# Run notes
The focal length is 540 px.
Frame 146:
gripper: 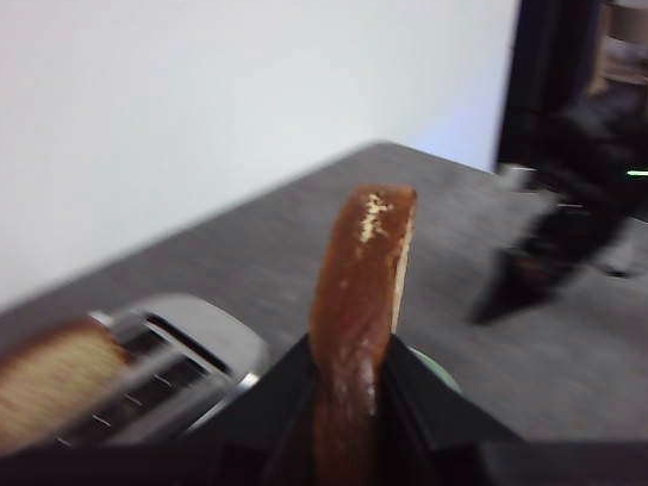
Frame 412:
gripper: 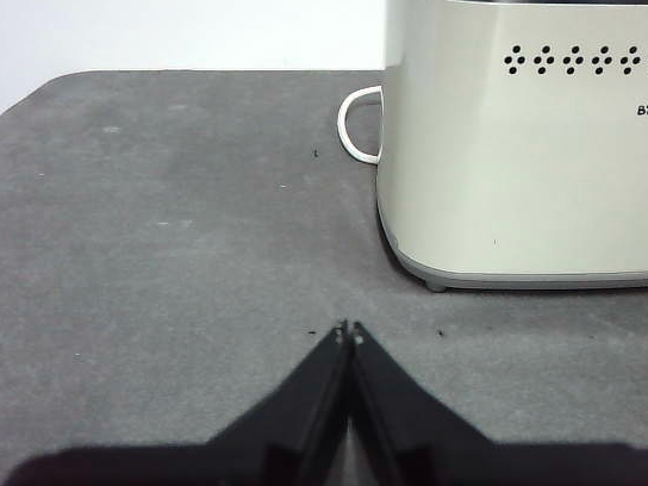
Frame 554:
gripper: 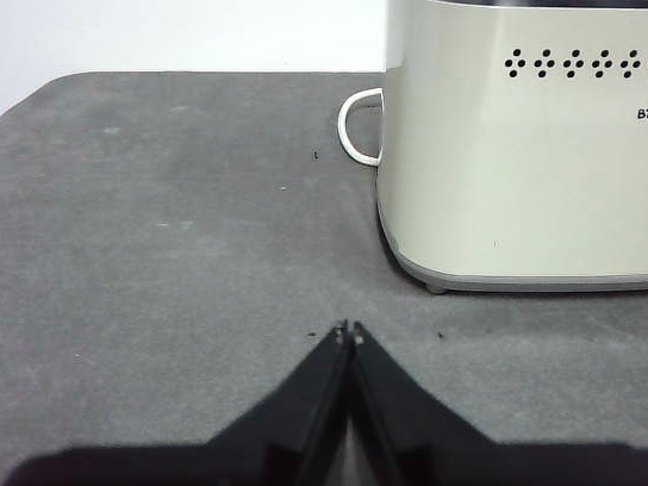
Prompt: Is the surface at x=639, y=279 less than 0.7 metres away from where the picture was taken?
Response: Yes.

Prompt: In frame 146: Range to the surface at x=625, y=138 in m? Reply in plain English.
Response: Looking through the camera, the surface at x=625, y=138 is about 0.465 metres away.

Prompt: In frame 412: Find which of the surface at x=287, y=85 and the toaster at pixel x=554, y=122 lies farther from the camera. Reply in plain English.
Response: Of the two, the surface at x=287, y=85 and the toaster at pixel x=554, y=122, the farther is the surface at x=287, y=85.

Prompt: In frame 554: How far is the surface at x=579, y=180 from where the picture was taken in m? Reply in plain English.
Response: The distance from the camera to the surface at x=579, y=180 is 0.280 metres.

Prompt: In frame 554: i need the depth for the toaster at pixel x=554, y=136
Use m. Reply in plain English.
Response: Along the camera's viewing axis, the toaster at pixel x=554, y=136 is 0.267 metres out.

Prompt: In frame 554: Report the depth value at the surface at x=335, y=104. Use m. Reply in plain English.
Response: The surface at x=335, y=104 appears at a camera distance of 0.635 metres.

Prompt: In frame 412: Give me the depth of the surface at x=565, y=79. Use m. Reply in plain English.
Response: The surface at x=565, y=79 appears at a camera distance of 0.251 metres.

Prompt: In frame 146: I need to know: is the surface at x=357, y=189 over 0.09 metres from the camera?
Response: Yes.

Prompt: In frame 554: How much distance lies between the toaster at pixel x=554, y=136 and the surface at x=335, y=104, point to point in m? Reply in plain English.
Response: The Euclidean distance from the toaster at pixel x=554, y=136 to the surface at x=335, y=104 measures 0.398 metres.

